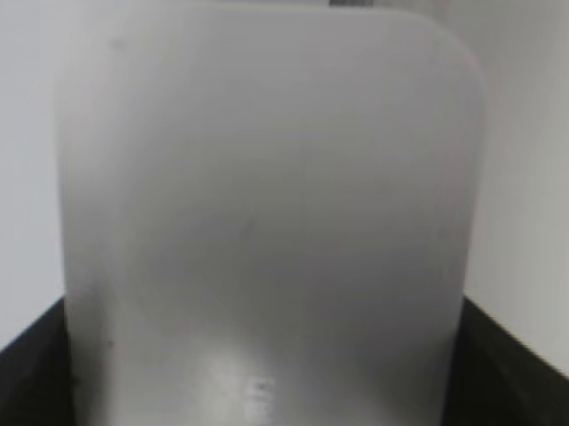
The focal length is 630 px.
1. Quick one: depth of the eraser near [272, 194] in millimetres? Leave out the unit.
97
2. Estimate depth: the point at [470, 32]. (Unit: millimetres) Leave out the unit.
215
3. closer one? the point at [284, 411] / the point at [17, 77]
point at [284, 411]
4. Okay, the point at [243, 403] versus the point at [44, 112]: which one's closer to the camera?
point at [243, 403]
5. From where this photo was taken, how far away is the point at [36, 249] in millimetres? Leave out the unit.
235
